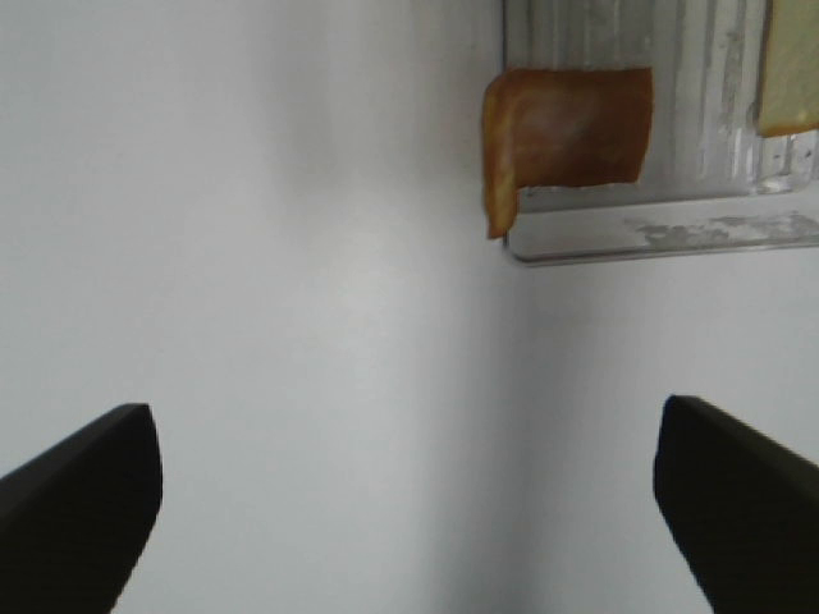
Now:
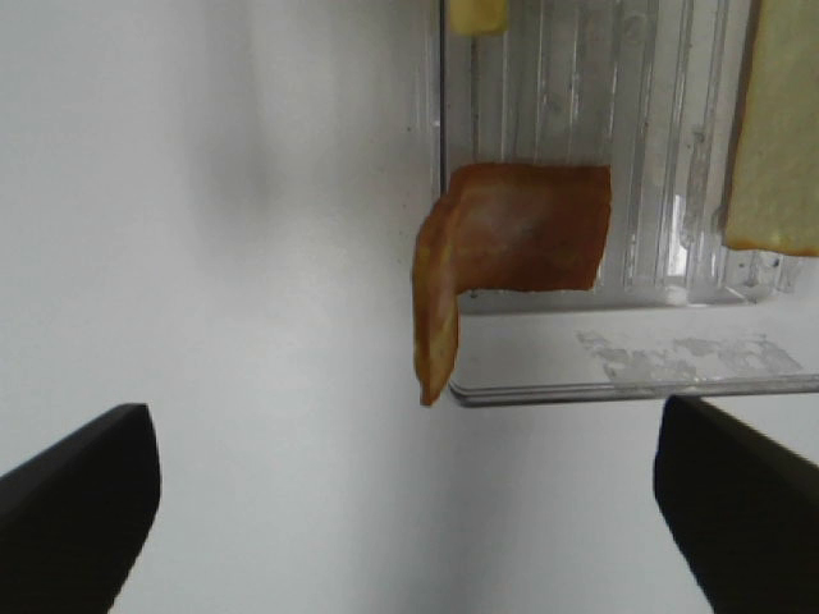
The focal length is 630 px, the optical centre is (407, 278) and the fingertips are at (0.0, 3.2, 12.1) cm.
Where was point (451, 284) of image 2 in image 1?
[512, 150]
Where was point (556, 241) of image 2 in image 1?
[603, 138]
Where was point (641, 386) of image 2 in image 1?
[679, 247]
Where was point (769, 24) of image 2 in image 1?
out of view
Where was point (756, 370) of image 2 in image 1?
[785, 232]
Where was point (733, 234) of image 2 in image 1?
[765, 122]
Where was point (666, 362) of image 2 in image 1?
[702, 231]
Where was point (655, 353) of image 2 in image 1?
[693, 227]
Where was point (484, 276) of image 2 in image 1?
[540, 174]
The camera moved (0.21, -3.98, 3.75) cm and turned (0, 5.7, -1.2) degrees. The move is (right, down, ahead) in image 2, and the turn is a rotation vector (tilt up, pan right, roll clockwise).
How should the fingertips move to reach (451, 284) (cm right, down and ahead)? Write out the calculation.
Same point in image 1: (512, 150)
Lens distortion: small
With the camera's turn undone = (512, 150) rotated by (0, -5.7, 1.2) degrees = (451, 153)
Parallax in y = 153 - 284 = -131 px
Pixels from centre = 153 - 278 = -125 px
Depth = (focal length * move down - pixels from centre * move ahead) / parallax = (630 * (-3.98) - (-125) * 3.75) / (-131) = (-2507.4 - (-468.75)) / (-131) = -2038.65 / (-131) = 15.6 cm
Right of the camera = (x - centre x) * depth / focal length = (451 - 407) * 15.6 / 630 = 1.1 cm
Down from the camera = (y - centre y) * depth / focal length = (284 - 278) * 15.6 / 630 = 0.1 cm
Offset = (right, down, depth) - fingertips = (1.1, 0.1, 15.6) - (0.0, 3.2, 12.1) = (1.1, -3.1, 3.5) cm
Between the fingers? no
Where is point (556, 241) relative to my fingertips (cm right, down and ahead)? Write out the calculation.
Same point in image 1: (603, 138)
Lens distortion: small
With the camera's turn undone = (603, 138) rotated by (0, -5.7, 1.2) degrees = (539, 145)
Parallax in y = 145 - 241 = -96 px
Pixels from centre = 145 - 278 = -133 px
Depth = (focal length * move down - pixels from centre * move ahead) / parallax = (630 * (-3.98) - (-133) * 3.75) / (-96) = (-2507.4 - (-498.75)) / (-96) = -2008.65 / (-96) = 20.9 cm
Right of the camera = (x - centre x) * depth / focal length = (556 - 407) * 20.9 / 630 = 4.9 cm
Down from the camera = (y - centre y) * depth / focal length = (241 - 278) * 20.9 / 630 = -1.2 cm
Offset = (right, down, depth) - fingertips = (4.9, -1.2, 20.9) - (0.0, 3.2, 12.1) = (4.9, -4.4, 8.8) cm
Between the fingers? no
